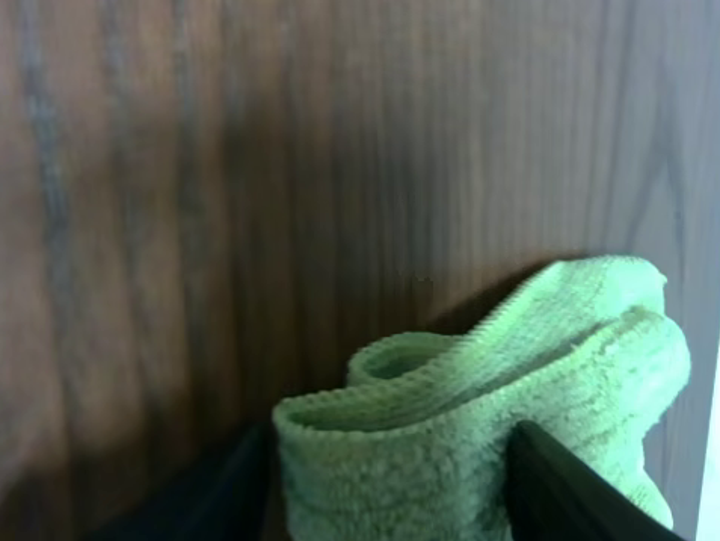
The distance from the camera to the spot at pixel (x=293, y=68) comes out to 9.0cm.
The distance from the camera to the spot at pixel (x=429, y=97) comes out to 11.1cm.
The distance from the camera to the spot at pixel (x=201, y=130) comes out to 8.2cm.
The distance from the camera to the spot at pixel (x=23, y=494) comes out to 7.5cm.
